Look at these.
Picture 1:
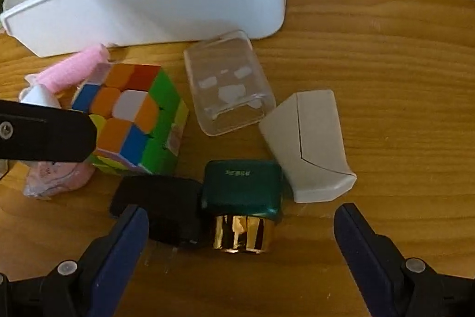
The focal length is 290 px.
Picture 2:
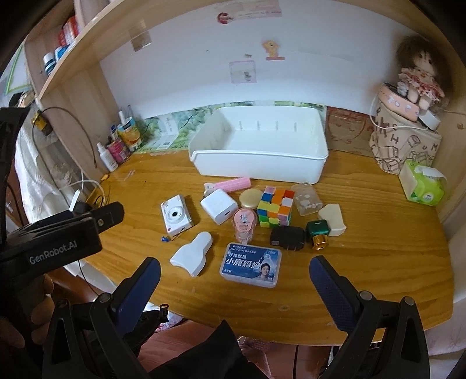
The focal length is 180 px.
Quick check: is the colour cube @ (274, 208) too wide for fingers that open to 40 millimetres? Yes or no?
yes

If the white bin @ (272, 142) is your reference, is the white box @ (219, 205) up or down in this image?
down

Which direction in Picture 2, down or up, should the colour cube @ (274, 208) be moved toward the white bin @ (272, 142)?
up

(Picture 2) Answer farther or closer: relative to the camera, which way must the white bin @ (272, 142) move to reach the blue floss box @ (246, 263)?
closer

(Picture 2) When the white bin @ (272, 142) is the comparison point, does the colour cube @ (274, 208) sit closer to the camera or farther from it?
closer

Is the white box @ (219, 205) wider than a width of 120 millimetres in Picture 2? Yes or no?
no

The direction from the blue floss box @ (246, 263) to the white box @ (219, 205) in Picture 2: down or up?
up

